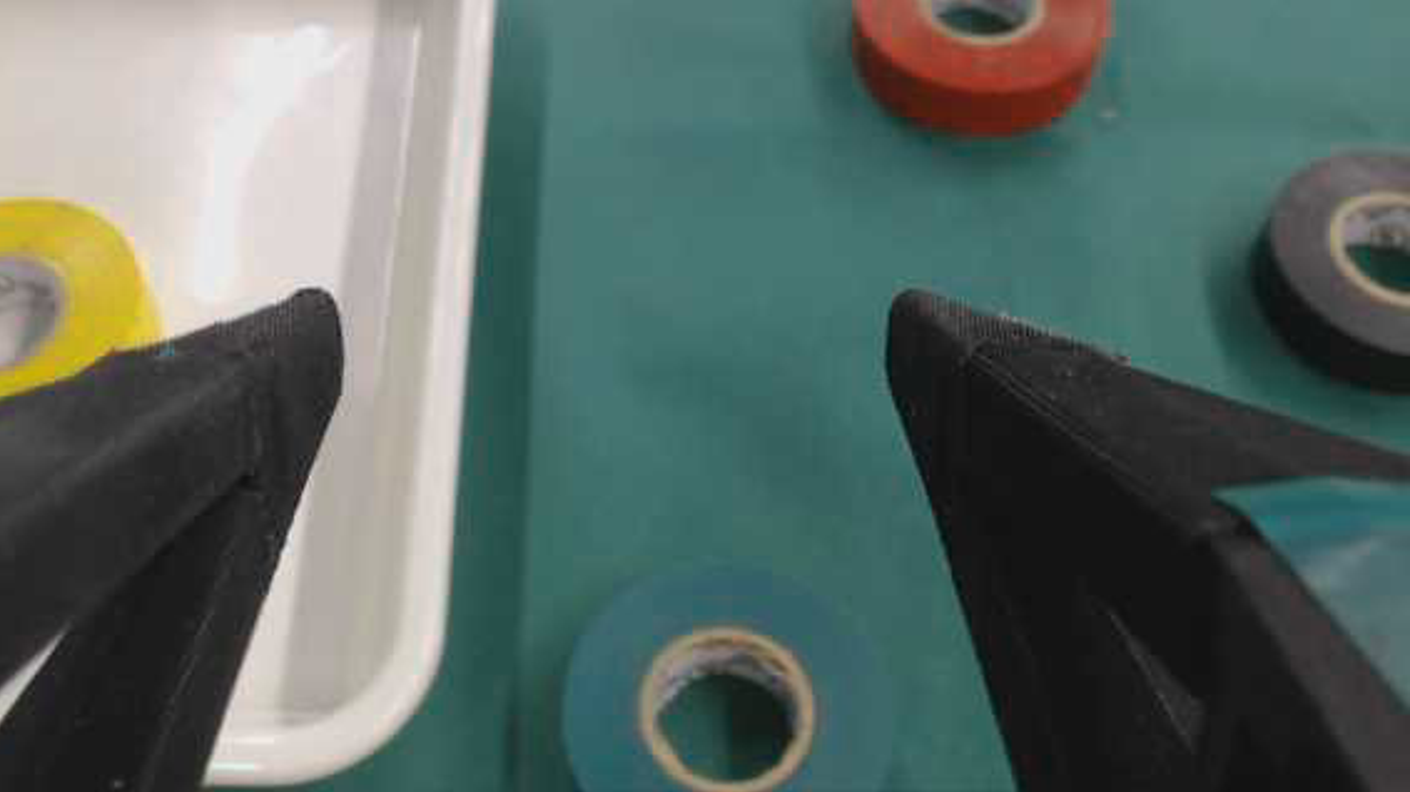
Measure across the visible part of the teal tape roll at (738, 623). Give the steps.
Physical span ≈ 7.0 cm
Opposite edges: (569, 683), (885, 683)
Apparent span = 885 - 569 = 316 px
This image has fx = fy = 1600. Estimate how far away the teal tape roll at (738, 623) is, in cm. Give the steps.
Distance from the camera = focal length · physical span / apparent span = 1600 · 7.0 / 316 = 35.4 cm
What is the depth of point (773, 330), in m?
0.43
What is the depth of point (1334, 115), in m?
0.47
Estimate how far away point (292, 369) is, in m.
0.15
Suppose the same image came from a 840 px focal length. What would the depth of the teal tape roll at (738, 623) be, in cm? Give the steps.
Distance from the camera = focal length · physical span / apparent span = 840 · 7.0 / 316 = 18.6 cm
